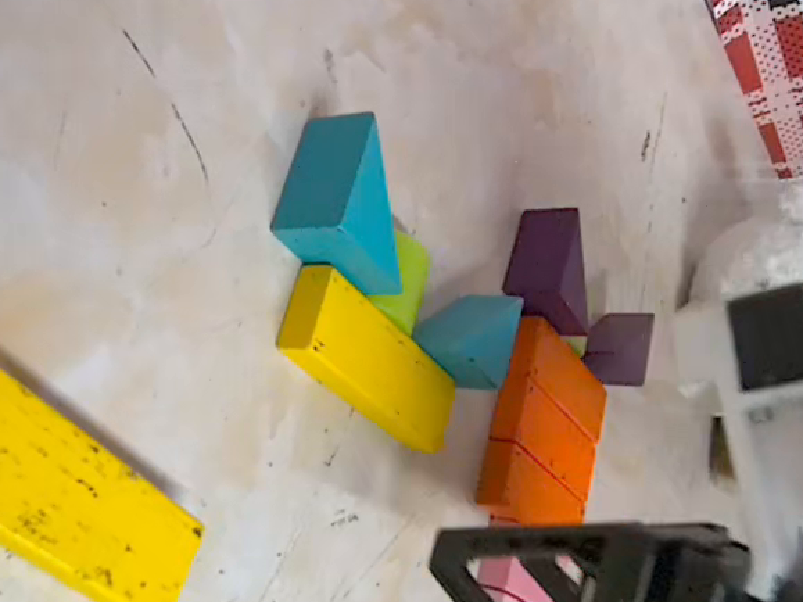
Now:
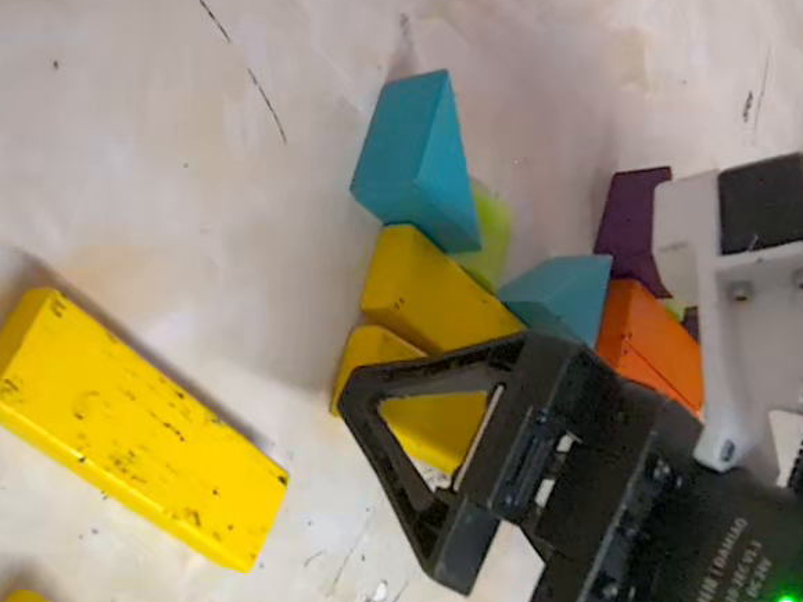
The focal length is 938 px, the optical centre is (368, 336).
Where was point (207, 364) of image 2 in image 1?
[119, 411]
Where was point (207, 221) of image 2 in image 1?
[125, 262]
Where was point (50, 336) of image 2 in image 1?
out of view
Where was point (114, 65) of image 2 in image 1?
[32, 98]
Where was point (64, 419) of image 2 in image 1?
out of view
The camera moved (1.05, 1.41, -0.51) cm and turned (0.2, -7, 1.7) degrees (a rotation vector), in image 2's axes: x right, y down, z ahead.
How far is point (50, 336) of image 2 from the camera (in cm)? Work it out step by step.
In image 1: out of view, so can't triangulate
Depth ≈ 22.0 cm
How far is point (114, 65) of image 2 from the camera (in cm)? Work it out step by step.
In image 1: (32, 98)
Lens distortion: small, but non-square pixels can throw off triangulation
Depth ≈ 24.8 cm
